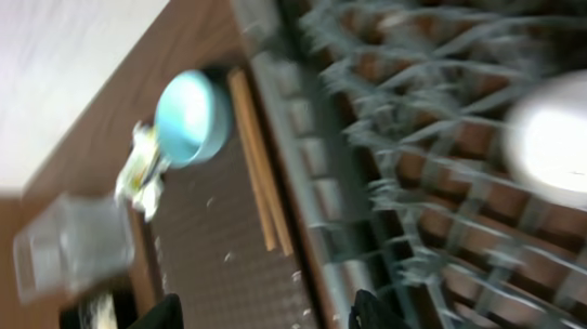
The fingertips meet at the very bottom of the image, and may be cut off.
Tell me how far the end effector's fingertips are from the blue bowl at [193, 109]. Give it in millimeters. Digits only.
444
